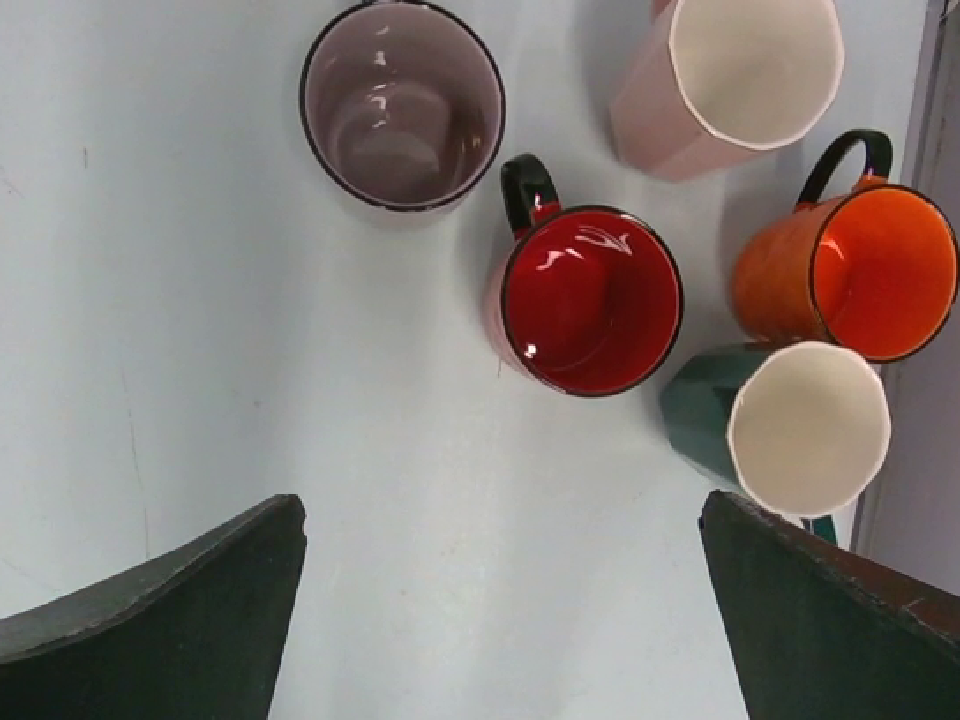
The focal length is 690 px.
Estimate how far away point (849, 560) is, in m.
0.101
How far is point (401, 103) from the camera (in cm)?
37.0
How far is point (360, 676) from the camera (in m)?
0.409
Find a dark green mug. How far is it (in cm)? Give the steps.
Position in the image: (787, 424)
Opposite edges: (668, 435), (889, 428)
Apparent size = sqrt((889 - 668)^2 + (435 - 428)^2) = 221 px
Actual size ≈ 11.5 cm
Depth = focal length * actual size / apparent size = 690 * 11.5 / 221 = 35.9 cm
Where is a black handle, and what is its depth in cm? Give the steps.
Position in the image: (525, 177)
Opposite edges: (511, 160), (539, 222)
Apparent size = sqrt((539 - 511)^2 + (222 - 160)^2) = 68 px
Actual size ≈ 3.2 cm
Depth = focal length * actual size / apparent size = 690 * 3.2 / 68 = 32.5 cm
